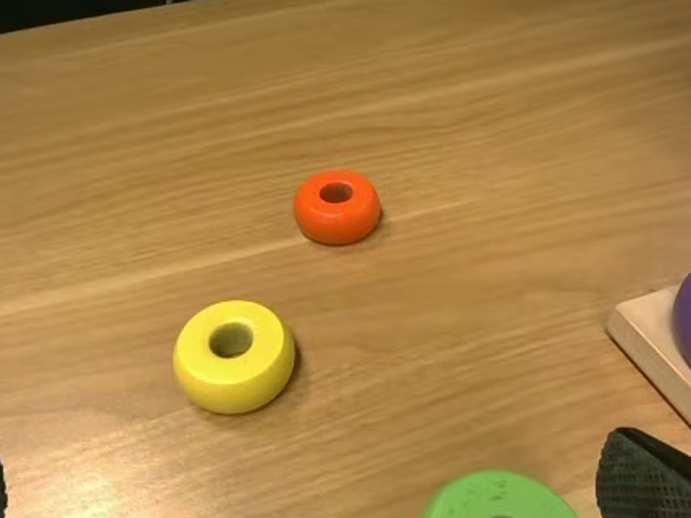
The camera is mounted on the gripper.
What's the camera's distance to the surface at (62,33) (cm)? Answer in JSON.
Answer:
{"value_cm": 52.3}
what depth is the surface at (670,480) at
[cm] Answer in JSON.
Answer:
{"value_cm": 7.3}
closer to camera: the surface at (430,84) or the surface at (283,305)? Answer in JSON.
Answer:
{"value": "surface at (283,305)"}
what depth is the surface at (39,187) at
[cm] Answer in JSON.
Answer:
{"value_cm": 35.9}
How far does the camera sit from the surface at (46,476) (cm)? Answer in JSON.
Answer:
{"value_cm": 22.7}
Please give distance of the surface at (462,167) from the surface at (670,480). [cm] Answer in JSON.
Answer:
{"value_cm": 30.2}
